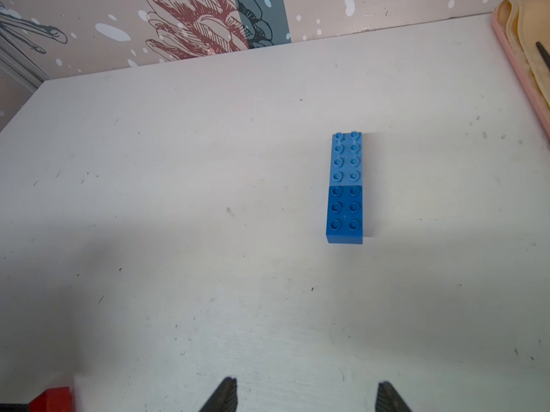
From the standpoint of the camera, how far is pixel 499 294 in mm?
172

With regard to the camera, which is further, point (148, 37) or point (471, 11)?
point (148, 37)

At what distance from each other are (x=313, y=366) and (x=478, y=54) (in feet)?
1.110

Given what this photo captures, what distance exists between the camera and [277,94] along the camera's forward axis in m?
0.314

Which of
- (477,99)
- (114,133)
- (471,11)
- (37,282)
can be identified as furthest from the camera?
(114,133)

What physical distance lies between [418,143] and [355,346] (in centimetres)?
18.7

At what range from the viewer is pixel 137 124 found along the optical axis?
37.8 cm

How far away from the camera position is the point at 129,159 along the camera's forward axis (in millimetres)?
355

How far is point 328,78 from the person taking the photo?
29.7cm

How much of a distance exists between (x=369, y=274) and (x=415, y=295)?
3.9 cm

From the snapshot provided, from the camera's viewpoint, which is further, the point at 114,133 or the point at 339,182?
the point at 114,133

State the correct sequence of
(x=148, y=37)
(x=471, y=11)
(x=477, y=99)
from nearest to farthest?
(x=477, y=99)
(x=471, y=11)
(x=148, y=37)

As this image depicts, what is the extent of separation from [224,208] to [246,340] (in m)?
0.125

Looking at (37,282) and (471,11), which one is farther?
(37,282)

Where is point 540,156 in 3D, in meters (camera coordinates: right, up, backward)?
(0.237, 0.042, -0.191)

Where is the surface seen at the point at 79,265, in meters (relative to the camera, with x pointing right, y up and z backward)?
(-0.221, -0.063, -0.318)

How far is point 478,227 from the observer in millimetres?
191

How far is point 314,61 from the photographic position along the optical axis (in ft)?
1.032

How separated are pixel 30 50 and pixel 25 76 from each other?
0.047 metres

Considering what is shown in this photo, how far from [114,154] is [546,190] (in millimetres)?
484

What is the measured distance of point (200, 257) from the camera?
0.269m

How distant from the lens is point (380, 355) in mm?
187

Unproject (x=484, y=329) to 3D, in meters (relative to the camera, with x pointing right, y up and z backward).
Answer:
(0.159, -0.087, -0.169)
